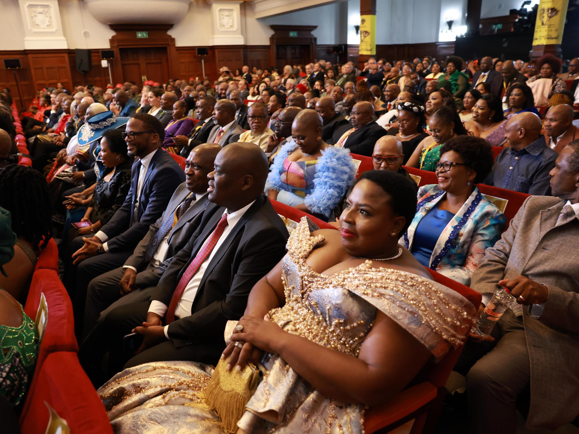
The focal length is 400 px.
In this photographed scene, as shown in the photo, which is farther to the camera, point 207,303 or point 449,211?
point 449,211

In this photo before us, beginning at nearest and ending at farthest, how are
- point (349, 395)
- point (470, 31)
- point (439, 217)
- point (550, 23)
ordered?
point (349, 395) < point (439, 217) < point (550, 23) < point (470, 31)

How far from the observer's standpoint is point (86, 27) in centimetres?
1372

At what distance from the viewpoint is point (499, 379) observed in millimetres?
1575

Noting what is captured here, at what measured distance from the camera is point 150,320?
1931 mm

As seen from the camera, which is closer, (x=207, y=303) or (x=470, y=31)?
(x=207, y=303)

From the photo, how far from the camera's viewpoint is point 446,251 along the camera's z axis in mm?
2091

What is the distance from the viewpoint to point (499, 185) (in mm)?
3105

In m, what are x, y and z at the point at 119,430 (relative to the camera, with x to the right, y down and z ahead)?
(-0.52, 0.66, 1.21)

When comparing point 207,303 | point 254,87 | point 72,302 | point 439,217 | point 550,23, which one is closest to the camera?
point 207,303

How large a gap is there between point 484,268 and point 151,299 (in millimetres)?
1648

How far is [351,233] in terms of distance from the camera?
137cm

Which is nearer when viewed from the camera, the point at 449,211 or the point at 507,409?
the point at 507,409

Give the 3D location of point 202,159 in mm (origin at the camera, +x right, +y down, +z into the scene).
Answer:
(-540, -356, 2436)

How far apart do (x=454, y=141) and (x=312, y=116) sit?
114 cm

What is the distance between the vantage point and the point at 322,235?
62.2 inches

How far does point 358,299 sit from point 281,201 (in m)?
2.07

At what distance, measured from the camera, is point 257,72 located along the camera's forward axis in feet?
46.1

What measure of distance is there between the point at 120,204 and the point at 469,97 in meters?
4.45

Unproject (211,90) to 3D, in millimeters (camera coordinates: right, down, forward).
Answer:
(-2166, -3498, 10887)

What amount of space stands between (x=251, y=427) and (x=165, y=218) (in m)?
1.77

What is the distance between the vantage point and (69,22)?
13.4 metres

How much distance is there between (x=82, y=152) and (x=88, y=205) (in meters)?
1.04
